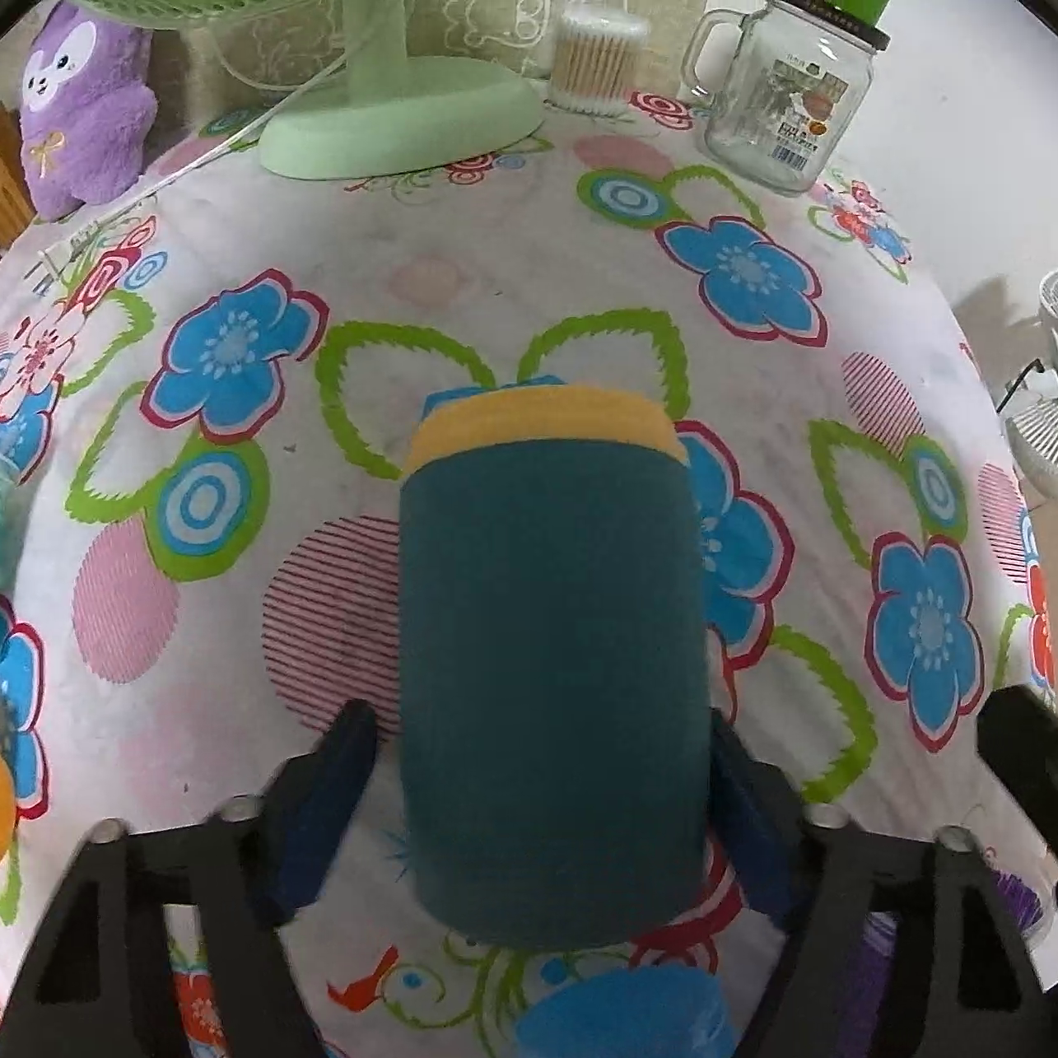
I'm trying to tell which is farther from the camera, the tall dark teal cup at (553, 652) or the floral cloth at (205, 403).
floral cloth
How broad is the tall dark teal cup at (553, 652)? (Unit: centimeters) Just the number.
6.1
